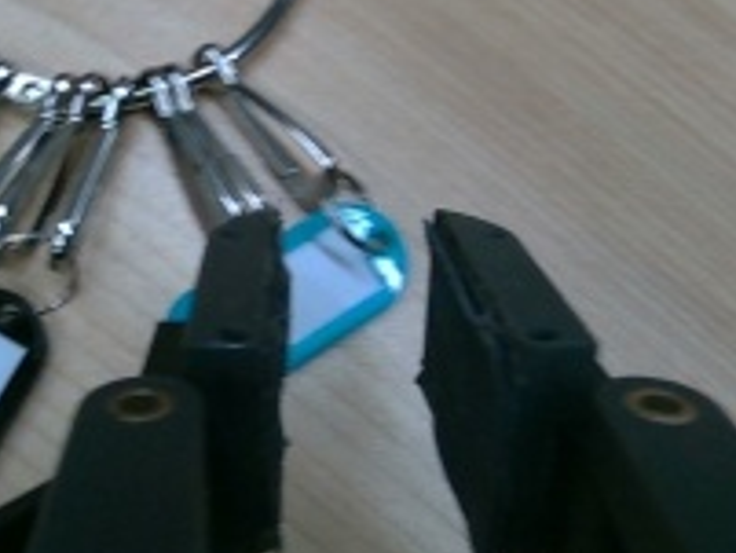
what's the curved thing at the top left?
Large metal ring holding clips
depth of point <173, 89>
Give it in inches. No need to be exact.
around 6 in
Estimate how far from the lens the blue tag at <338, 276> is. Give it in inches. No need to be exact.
around 6 in
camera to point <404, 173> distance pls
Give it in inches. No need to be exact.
around 6 in
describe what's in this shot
Two black gripper jaws are over a wood-grain surface, with a metal ring of silver clips, a teal tag and part of a black tag behind them.
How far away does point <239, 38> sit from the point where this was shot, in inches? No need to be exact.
around 6 in
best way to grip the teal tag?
Pinch it by its plastic edges
